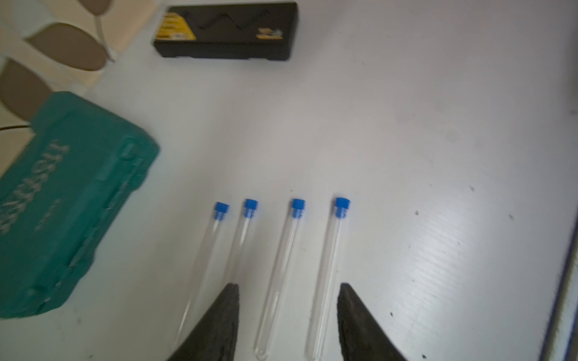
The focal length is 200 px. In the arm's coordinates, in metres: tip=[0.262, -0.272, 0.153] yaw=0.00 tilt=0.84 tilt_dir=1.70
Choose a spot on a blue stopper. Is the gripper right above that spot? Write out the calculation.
Blue stopper: at (342, 204)
Going straight down, the gripper lands at: (307, 275)
Error right in the image ≈ 0.044 m
Error up in the image ≈ 0.070 m
Image right, in the arm's axes = (cos(yaw), sin(yaw)) = (cos(0.00), sin(0.00)) = (1.000, 0.000)
Image up, in the arm's axes = (-sin(yaw), cos(yaw)) = (0.000, 1.000)
Move = error right × image right + error up × image up = 0.044 × (1.000, 0.000) + 0.070 × (0.000, 1.000) = (0.044, 0.070) m
Target = tip + move = (0.262, -0.272) + (0.044, 0.070) = (0.306, -0.202) m
Distance to move = √(0.044² + 0.070²) = 0.083 m
Lined up (within 0.02 m)? 0.083 ≥ 0.02, so no
